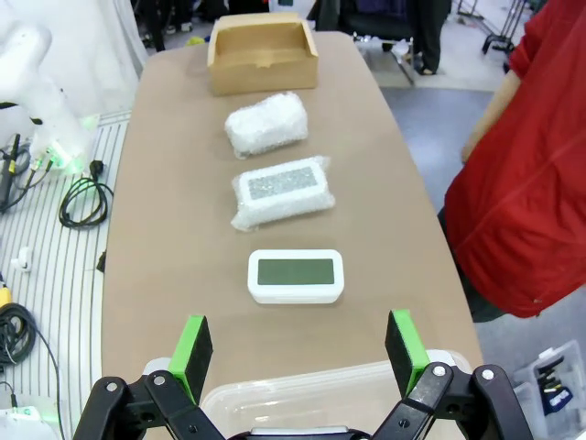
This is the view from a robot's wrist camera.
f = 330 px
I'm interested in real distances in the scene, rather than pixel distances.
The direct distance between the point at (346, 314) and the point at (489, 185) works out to fourteen inches.
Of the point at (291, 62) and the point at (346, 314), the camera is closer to the point at (346, 314).
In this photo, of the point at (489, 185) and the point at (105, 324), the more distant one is the point at (489, 185).
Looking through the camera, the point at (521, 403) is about forty-three inches away.
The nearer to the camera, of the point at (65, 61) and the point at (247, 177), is the point at (247, 177).
